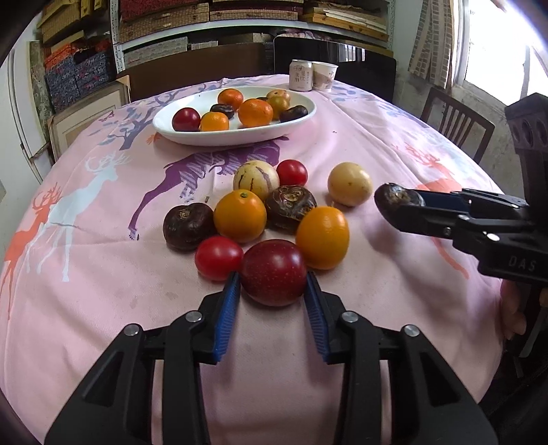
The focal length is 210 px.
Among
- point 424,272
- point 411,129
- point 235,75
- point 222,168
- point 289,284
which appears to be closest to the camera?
point 289,284

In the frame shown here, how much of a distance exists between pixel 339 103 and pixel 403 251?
399 millimetres

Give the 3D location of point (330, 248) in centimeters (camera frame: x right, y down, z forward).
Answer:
(3.5, 1.3, 12.1)

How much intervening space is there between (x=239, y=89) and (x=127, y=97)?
37.94 inches

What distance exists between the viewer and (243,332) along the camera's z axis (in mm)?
110

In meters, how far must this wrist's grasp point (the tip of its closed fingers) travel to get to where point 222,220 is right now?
0.050

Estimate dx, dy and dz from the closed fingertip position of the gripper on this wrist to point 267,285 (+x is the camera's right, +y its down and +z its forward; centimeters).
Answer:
(-0.1, -0.4, -2.6)

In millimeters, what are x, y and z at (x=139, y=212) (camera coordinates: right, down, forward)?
(-127, -13, 175)

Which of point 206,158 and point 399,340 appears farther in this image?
point 206,158

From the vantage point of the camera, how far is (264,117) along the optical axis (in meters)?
0.250

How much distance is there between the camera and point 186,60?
84.0cm

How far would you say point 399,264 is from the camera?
0.453 ft

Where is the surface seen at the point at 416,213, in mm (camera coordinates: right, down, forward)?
(92, -7, 110)

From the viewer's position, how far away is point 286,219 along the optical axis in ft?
0.496

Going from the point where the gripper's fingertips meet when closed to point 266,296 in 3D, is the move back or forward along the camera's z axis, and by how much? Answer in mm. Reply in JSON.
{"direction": "back", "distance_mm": 25}

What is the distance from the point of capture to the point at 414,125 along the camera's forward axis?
0.347 metres

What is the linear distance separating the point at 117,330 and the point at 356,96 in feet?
2.083

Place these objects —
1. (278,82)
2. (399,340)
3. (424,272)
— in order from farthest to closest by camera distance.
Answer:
(278,82) > (424,272) > (399,340)

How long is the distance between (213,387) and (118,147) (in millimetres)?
377

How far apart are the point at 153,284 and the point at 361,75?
1.594 metres

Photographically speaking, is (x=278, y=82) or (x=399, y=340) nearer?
(x=399, y=340)

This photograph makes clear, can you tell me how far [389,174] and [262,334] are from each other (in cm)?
22.4

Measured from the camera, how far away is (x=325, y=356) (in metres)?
0.065

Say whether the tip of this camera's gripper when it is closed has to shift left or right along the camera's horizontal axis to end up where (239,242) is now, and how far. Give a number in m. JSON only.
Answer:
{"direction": "left", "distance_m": 0.022}

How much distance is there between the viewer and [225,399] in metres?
0.080

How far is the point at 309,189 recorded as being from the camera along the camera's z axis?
198mm
